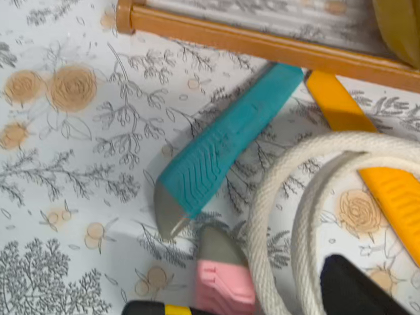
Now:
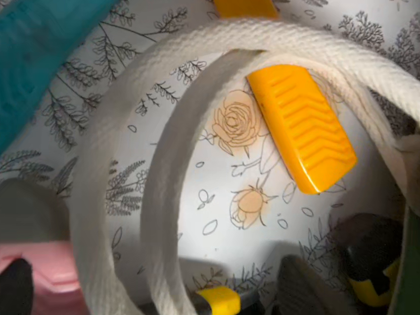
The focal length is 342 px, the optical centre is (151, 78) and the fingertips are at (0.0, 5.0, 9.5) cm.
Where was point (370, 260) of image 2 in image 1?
out of view
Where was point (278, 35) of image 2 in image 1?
[373, 141]
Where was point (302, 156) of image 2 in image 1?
[419, 241]
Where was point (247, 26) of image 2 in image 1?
[351, 135]
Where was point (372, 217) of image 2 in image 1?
out of view
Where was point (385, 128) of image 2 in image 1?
out of view
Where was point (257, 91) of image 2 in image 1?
[372, 189]
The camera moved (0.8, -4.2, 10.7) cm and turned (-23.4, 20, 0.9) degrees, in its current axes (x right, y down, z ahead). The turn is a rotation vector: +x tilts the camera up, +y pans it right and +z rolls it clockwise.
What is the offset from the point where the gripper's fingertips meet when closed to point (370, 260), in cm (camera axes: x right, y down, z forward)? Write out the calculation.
In image 1: out of view, so can't triangulate
Estimated depth ≈ 16.2 cm
Right of the camera ≈ 10.4 cm
Down from the camera ≈ 8.1 cm
From the fingertips = (right, down, depth) - fingertips = (10.4, 8.1, 16.2) - (0.0, 5.0, 9.5) = (10.4, 3.1, 6.7) cm
Between the fingers? no
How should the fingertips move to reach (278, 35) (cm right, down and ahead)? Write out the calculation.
In image 1: (373, 141)
Lens distortion: small
Without the rotation = (373, 141) rotated by (23.4, -20, -0.9) degrees = (230, -3)
Parallax in x = 230 - 278 = -48 px
Pixels from centre = 230 - 151 = 79 px
Depth = (focal length * move right - pixels from centre * move ahead) / parallax = (342 * 0.8 - 79 * 10.7) / (-48) = (273.6 - 845.3) / (-48) = -571.7 / (-48) = 11.9 cm
Right of the camera = (x - centre x) * depth / focal length = (278 - 151) * 11.9 / 342 = 4.4 cm
Down from the camera = (y - centre y) * depth / focal length = (35 - 78) * 11.9 / 342 = -1.5 cm
From the fingertips = (right, down, depth) - fingertips = (4.4, -1.5, 11.9) - (0.0, 5.0, 9.5) = (4.4, -6.5, 2.4) cm
Between the fingers? no
